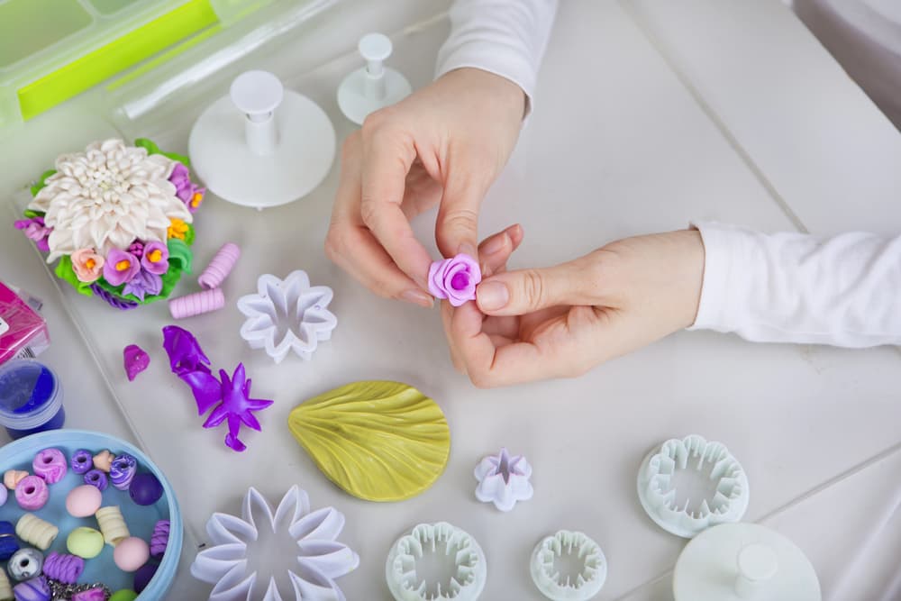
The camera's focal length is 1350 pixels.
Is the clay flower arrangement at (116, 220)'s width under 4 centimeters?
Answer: No.
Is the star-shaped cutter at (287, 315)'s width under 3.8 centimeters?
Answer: No.
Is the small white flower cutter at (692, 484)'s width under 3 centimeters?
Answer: No.
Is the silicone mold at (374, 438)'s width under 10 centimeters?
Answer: Yes.
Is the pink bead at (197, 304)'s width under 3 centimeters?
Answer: Yes.
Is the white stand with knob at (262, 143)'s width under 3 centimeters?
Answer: No.
